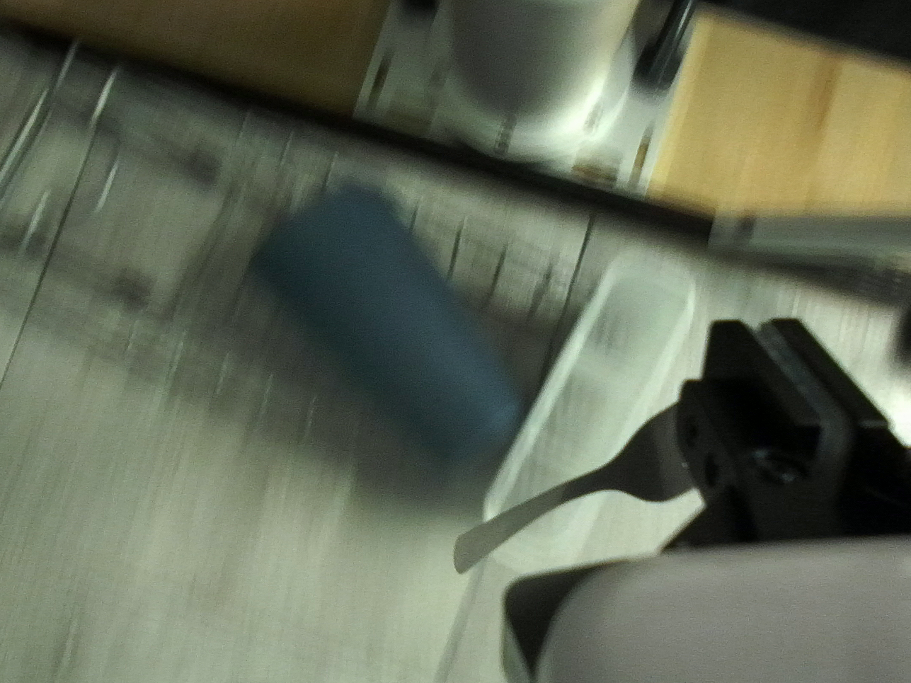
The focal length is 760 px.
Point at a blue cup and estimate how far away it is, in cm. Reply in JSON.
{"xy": [397, 334], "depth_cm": 35.1}
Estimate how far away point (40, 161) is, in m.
0.465
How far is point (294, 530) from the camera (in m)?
0.444
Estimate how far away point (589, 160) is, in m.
0.472
